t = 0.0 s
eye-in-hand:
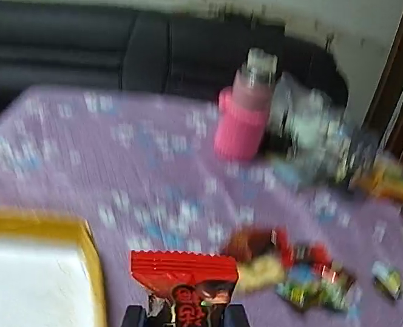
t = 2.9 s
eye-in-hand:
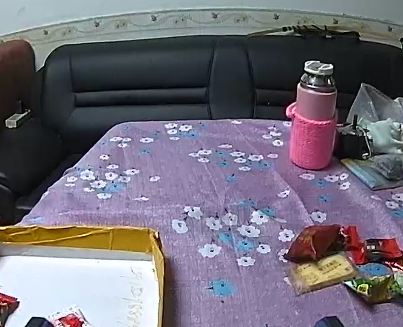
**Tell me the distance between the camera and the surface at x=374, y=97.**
122.1 centimeters

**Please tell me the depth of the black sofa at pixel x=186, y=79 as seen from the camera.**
156.0 centimeters

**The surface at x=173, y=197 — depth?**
55.4 centimeters

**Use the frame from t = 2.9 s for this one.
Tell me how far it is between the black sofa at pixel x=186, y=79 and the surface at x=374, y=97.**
75.8 centimeters

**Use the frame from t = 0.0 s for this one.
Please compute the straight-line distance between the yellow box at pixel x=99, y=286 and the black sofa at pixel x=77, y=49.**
132.8 centimeters

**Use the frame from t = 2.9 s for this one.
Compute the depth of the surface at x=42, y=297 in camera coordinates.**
35.4 centimeters

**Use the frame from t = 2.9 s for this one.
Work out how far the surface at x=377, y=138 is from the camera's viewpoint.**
66.1 centimeters

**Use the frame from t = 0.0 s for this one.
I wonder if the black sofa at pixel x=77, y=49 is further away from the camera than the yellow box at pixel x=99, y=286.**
Yes

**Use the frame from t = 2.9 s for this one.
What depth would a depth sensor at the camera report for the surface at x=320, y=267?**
39.2 centimeters

